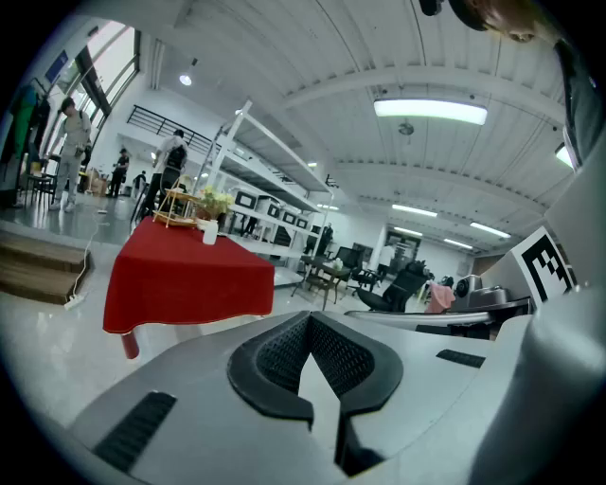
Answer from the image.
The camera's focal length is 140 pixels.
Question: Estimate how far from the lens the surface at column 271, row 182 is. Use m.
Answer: I'd say 1.469 m.

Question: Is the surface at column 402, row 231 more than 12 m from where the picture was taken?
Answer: No

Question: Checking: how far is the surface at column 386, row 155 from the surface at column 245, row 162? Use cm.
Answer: 249.8 cm

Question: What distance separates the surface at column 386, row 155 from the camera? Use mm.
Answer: Its depth is about 2249 mm.

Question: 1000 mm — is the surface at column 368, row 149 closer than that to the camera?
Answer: No

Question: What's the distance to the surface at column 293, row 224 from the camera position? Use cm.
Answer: 209.0 cm or so.

